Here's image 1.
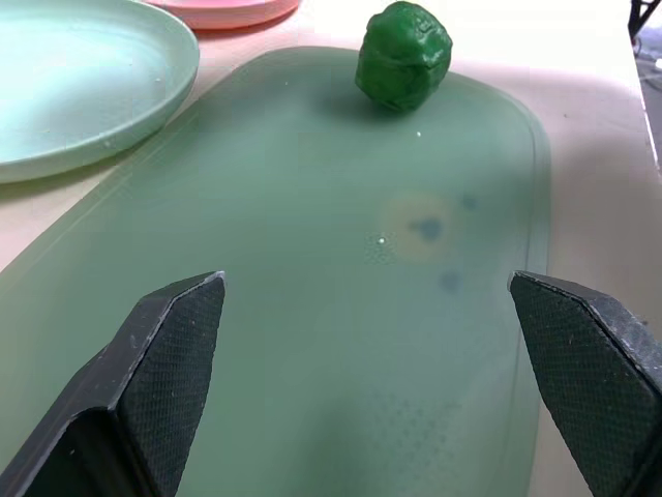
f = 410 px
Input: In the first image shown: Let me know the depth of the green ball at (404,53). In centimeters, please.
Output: 21.8 centimetres.
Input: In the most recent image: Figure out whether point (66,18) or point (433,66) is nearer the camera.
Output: It looks like point (433,66) is nearer.
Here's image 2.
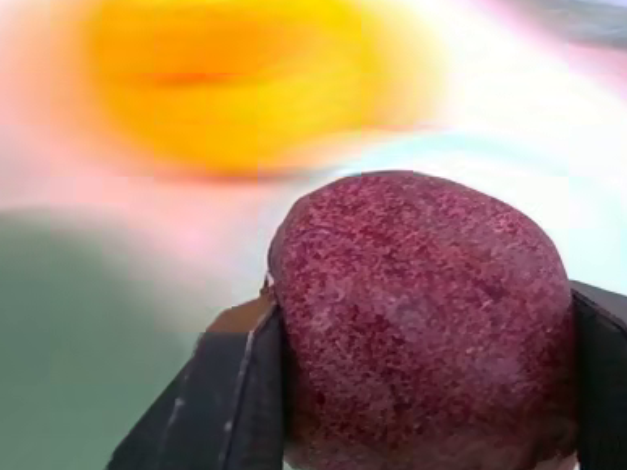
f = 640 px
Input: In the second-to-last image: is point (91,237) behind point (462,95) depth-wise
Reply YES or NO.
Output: NO
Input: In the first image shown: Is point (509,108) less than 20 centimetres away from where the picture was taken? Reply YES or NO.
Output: NO
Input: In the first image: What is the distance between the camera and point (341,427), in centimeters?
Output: Approximately 13.6 centimetres.
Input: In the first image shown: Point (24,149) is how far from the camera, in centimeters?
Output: Looks like 21.4 centimetres.
